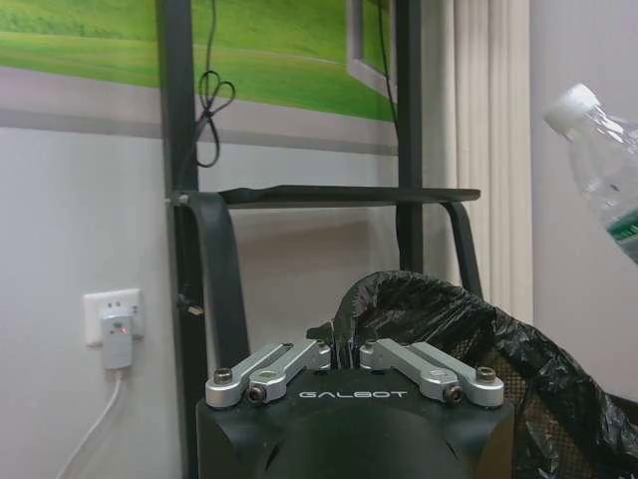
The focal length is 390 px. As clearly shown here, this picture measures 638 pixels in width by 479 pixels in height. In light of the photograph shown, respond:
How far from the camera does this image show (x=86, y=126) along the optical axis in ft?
2.03

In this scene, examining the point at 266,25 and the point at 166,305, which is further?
the point at 266,25

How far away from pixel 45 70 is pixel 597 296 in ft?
4.28

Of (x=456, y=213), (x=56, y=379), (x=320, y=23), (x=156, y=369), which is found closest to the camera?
(x=56, y=379)

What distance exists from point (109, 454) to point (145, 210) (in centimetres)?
41.8

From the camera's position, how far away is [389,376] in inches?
5.96

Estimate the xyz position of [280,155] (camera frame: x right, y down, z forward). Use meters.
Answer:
(-0.082, -0.188, 0.820)

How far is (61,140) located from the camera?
1.968 ft

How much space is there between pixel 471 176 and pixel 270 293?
1.827 feet

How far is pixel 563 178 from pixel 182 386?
42.58 inches

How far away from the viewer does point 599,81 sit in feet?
3.26

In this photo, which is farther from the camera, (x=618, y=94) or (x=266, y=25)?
(x=618, y=94)

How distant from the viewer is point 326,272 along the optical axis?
2.959 ft

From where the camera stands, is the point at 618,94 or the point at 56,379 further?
the point at 618,94

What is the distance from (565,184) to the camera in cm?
107.3

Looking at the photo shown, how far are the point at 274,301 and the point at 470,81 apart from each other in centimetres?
69.4

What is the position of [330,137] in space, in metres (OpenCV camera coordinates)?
(0.023, -0.245, 0.890)

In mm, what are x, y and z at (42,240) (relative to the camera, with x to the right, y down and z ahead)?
(-423, -7, 593)

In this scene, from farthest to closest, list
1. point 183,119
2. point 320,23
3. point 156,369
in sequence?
point 320,23
point 156,369
point 183,119

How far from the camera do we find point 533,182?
1.14m

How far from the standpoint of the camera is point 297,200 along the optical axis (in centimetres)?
49.6

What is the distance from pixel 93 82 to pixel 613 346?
1.31 m

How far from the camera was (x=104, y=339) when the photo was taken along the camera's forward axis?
2.035ft
